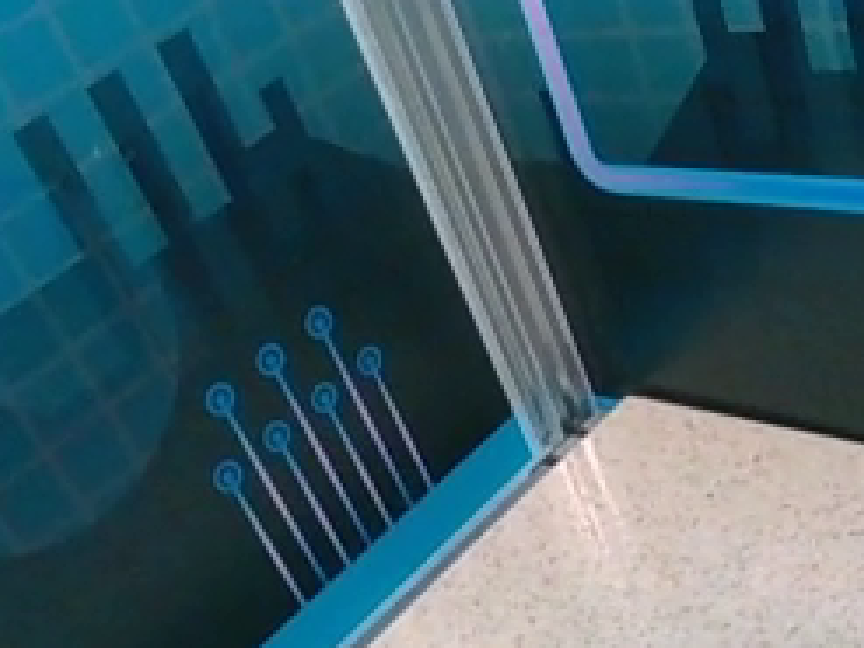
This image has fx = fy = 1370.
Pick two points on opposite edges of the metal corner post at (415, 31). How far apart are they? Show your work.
Physical size ≈ 5.5 cm
Opposite edges: (361, 53), (455, 15)
Apparent size = sqrt((455 - 361)^2 + (53 - 15)^2) = 101 px
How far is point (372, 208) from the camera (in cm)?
77.6
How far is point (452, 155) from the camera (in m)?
0.784
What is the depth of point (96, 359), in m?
0.677
